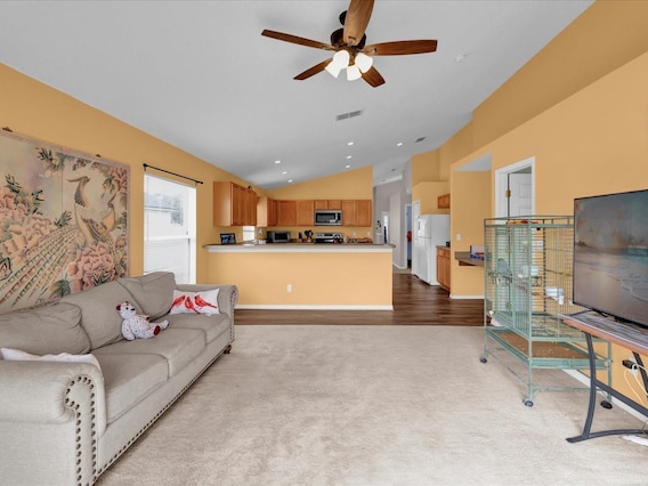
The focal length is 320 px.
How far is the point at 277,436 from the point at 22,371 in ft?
4.57

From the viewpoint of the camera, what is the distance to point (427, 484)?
5.52 feet

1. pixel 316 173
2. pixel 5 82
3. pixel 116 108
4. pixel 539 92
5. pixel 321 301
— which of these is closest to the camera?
pixel 5 82

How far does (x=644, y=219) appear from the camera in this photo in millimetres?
1678

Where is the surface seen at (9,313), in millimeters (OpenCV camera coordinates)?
(-2035, 455, 2150)

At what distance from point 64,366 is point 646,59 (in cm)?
402

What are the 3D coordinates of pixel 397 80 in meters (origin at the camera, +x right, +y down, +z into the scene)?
(0.82, -1.79, 3.54)

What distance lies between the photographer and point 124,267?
3300 mm

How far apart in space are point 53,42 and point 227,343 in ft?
8.97

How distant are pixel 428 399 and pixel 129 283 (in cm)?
277

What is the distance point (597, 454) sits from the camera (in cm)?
188

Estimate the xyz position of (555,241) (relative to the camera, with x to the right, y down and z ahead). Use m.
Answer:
(2.21, -0.02, 3.03)

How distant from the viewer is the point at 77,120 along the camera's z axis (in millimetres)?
2703

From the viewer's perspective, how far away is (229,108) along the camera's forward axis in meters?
3.29

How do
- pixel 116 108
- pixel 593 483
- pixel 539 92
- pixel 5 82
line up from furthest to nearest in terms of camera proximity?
pixel 539 92
pixel 116 108
pixel 5 82
pixel 593 483

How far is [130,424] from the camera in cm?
189

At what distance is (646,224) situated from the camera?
167 cm

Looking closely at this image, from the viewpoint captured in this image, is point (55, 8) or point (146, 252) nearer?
point (55, 8)

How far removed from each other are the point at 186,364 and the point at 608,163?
3738 mm

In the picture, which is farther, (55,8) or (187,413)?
(187,413)

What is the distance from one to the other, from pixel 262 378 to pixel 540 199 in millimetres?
3453

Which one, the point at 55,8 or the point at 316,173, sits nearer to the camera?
the point at 55,8

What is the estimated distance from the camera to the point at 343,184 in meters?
8.60
